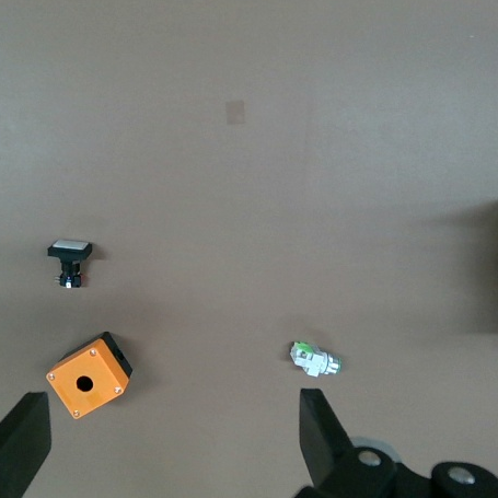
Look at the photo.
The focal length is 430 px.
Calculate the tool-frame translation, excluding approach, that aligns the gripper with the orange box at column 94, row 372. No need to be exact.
Go 13 centimetres to the left and 14 centimetres down.
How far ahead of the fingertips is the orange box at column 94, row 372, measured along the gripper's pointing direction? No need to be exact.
About 36 centimetres, forward only.
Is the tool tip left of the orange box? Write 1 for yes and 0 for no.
0
